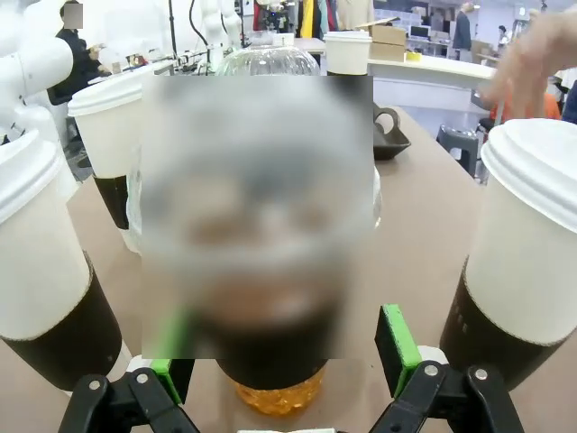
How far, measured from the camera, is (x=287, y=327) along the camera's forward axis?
105mm

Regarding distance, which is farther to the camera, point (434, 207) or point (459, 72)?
point (459, 72)

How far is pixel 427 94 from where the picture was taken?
407.7 centimetres

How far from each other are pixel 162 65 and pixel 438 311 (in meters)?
2.373

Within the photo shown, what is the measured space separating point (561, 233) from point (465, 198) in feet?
1.060

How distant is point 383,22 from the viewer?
1410 mm

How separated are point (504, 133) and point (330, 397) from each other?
0.178 m

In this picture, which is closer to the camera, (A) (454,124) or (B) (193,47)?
(B) (193,47)

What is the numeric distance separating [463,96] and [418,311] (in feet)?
16.730

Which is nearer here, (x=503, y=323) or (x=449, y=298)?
(x=503, y=323)

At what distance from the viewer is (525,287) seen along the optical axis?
104 mm

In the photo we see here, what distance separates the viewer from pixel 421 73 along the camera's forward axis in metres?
1.540

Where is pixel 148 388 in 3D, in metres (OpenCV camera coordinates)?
(-0.042, 0.048, 0.082)

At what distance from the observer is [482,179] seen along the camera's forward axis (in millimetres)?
2251

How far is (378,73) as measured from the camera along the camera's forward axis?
158.3 cm

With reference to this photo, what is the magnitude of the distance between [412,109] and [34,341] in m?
4.480

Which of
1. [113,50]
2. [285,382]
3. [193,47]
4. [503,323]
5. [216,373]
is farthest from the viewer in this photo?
[193,47]

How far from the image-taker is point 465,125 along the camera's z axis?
11.312 ft

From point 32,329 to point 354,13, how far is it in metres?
4.619

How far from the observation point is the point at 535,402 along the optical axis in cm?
15.7

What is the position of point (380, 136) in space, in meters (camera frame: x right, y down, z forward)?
(0.157, -0.151, 0.531)

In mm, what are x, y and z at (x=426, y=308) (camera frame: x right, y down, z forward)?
(111, 68, 242)

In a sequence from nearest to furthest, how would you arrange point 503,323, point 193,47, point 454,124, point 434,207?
point 503,323, point 434,207, point 193,47, point 454,124
